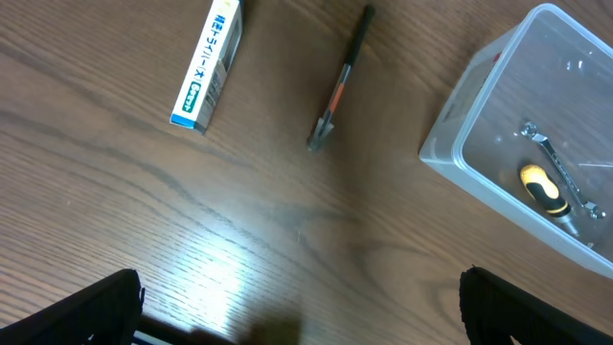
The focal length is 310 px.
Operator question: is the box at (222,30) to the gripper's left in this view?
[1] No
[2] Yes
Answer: [2] Yes
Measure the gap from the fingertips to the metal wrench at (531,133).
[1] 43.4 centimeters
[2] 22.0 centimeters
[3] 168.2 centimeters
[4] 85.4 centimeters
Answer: [1] 43.4 centimeters
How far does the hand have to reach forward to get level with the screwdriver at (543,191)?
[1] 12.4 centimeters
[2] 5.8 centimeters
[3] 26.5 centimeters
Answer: [3] 26.5 centimeters
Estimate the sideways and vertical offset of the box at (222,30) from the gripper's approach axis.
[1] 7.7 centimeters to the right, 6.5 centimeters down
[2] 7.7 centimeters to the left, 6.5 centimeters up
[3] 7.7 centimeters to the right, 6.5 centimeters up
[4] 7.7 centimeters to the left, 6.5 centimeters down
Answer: [2] 7.7 centimeters to the left, 6.5 centimeters up
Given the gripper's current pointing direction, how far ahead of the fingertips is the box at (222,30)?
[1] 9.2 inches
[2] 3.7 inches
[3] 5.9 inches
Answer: [1] 9.2 inches
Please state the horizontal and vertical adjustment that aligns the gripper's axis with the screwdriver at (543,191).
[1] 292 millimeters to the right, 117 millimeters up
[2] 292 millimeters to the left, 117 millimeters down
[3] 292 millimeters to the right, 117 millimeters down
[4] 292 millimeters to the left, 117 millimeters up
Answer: [3] 292 millimeters to the right, 117 millimeters down
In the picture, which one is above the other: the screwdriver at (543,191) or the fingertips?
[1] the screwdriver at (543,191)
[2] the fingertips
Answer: [1] the screwdriver at (543,191)
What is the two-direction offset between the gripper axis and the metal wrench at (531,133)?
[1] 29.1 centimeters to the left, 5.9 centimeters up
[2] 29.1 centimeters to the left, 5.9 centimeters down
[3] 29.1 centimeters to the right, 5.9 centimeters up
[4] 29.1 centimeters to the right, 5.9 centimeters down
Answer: [4] 29.1 centimeters to the right, 5.9 centimeters down
